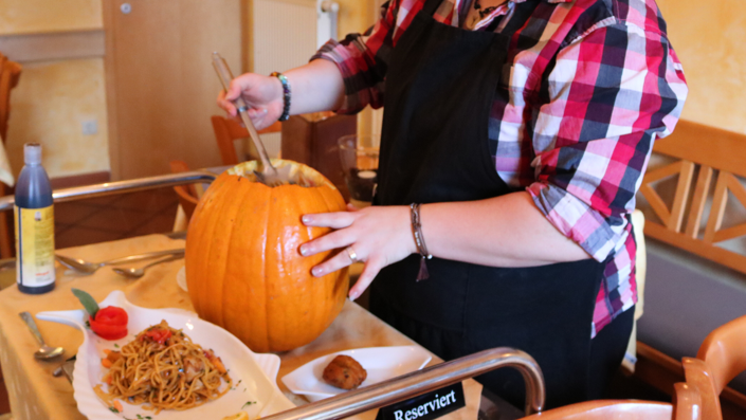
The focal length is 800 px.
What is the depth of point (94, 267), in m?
1.333
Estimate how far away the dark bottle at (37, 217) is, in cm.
120.2
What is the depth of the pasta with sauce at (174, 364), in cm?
93.2
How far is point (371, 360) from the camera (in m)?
1.030
